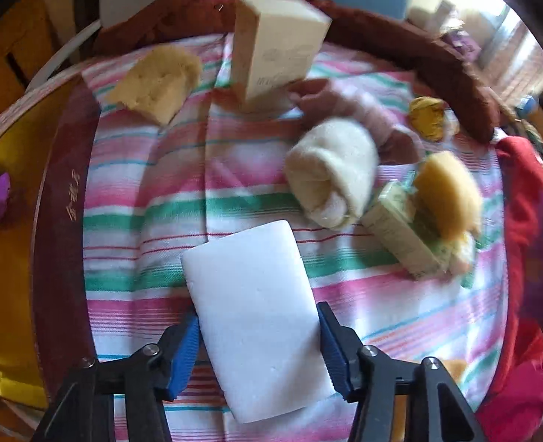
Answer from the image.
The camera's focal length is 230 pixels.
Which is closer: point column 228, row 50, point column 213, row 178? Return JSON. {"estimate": "point column 213, row 178"}
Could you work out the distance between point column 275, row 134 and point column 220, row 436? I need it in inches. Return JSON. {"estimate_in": 8.5}
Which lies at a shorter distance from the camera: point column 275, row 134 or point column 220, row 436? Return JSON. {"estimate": "point column 220, row 436"}
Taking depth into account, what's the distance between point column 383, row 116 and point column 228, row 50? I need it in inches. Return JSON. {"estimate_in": 7.9}
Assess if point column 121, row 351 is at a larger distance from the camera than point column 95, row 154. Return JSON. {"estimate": false}
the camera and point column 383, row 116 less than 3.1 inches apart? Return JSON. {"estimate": false}
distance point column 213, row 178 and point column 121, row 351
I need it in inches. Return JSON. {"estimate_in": 5.3}
